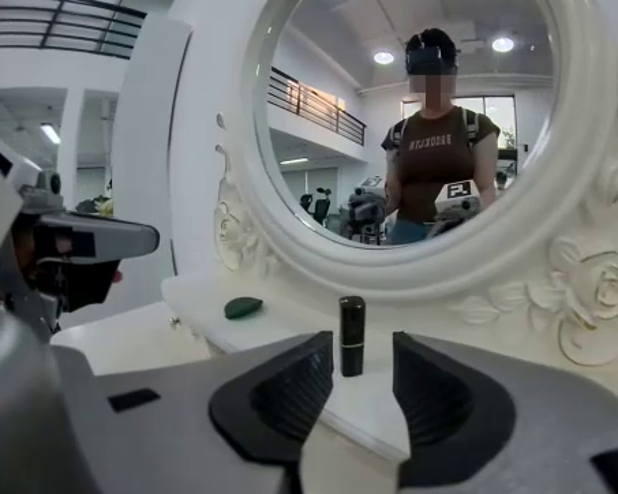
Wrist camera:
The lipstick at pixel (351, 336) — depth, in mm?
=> 160 millimetres.
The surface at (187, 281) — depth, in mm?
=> 397 millimetres.
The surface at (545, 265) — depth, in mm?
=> 99 millimetres.
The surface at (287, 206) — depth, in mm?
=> 312 millimetres.
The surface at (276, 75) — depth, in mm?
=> 3759 millimetres.
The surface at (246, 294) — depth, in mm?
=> 343 millimetres.
